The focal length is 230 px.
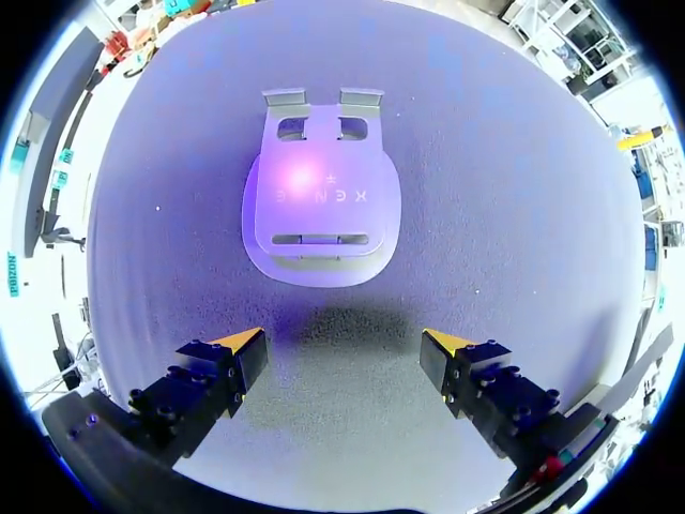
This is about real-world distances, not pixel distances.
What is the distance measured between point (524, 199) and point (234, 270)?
0.198 meters

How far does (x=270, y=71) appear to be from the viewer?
0.374ft

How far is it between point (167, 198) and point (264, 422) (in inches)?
6.16

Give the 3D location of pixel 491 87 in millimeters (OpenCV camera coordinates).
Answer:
(129, -144, 126)

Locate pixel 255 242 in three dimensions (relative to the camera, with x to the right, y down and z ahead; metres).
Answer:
(-0.046, -0.005, 0.110)

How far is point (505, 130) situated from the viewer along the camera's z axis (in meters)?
0.125

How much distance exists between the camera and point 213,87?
0.111 meters

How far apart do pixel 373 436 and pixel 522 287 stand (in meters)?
0.146

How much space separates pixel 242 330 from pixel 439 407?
0.136 meters

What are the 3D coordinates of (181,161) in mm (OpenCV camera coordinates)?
(-104, -58, 109)

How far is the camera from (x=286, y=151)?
9.6 centimetres

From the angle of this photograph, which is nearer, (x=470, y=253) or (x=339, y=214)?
(x=339, y=214)

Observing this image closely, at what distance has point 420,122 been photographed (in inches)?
4.72

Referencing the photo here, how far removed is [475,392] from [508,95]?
22.9 centimetres

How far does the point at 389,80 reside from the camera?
11.9cm

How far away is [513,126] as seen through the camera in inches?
4.95

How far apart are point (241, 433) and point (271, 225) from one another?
0.145 m

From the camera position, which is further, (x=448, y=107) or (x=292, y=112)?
(x=448, y=107)

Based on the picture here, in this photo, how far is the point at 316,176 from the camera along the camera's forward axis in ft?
0.315

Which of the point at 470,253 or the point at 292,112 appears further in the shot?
the point at 470,253

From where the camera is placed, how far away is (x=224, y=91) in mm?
111
